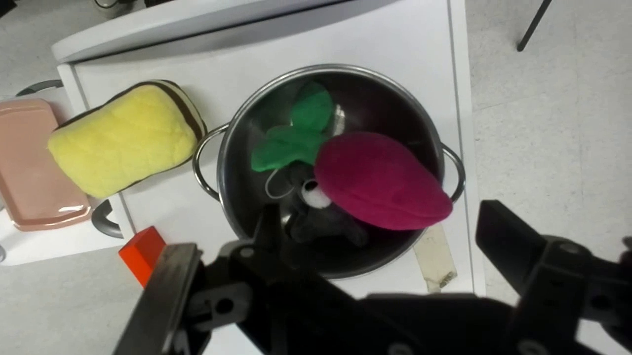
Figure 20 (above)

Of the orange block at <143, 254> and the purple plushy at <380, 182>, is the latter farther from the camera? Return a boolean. false
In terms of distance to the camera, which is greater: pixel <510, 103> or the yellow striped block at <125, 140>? pixel <510, 103>
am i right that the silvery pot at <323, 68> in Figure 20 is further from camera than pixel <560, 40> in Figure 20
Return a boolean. false
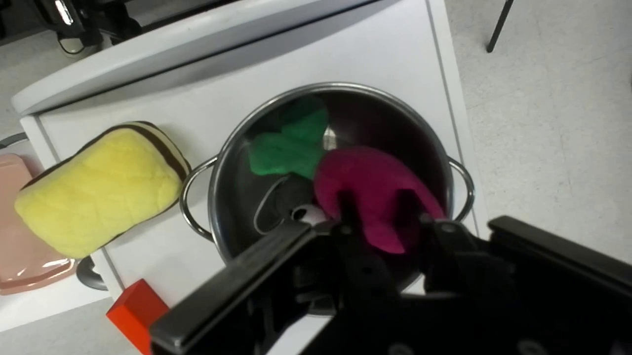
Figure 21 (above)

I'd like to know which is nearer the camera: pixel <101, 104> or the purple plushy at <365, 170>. the purple plushy at <365, 170>
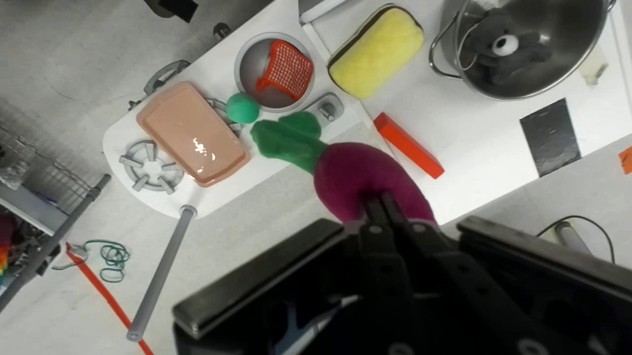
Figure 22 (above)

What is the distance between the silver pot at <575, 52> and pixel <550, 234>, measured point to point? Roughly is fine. 57 inches
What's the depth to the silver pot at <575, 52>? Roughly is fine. 12 inches
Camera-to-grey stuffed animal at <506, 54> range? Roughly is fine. 13 inches
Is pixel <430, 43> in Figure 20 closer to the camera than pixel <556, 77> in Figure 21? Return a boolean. true
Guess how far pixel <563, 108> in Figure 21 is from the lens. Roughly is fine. 41 inches
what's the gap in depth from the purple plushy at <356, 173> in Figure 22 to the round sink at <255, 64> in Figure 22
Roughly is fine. 22 inches
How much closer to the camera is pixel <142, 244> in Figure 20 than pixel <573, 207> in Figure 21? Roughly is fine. 35 inches
